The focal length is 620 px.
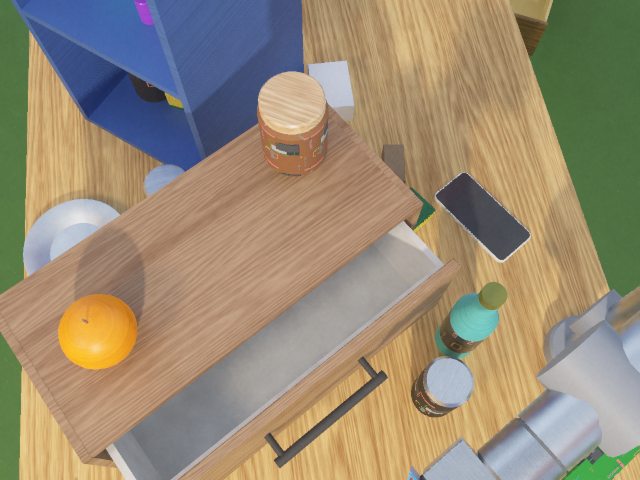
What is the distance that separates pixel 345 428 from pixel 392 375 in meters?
0.104

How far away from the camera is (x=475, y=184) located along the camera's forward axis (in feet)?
3.405

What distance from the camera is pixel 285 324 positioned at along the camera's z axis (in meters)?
0.782

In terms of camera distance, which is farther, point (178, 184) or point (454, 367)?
point (454, 367)

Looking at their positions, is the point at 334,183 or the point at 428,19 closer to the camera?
the point at 334,183

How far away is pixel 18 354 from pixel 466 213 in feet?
2.260

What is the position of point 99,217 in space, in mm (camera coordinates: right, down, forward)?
(-357, -36, 1011)

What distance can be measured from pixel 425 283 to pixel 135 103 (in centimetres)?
67.8

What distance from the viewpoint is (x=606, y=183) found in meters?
1.983

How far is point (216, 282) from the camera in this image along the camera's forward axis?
0.641 meters

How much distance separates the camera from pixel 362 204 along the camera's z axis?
2.213 feet

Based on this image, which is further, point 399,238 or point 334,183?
point 399,238

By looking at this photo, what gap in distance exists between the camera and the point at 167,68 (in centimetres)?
80.2

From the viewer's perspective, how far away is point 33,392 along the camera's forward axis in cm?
91.6

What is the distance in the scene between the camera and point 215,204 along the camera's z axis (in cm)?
67.4

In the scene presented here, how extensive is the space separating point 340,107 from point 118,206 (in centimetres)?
40.4

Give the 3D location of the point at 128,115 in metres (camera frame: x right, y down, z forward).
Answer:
(-0.332, -0.216, 1.082)
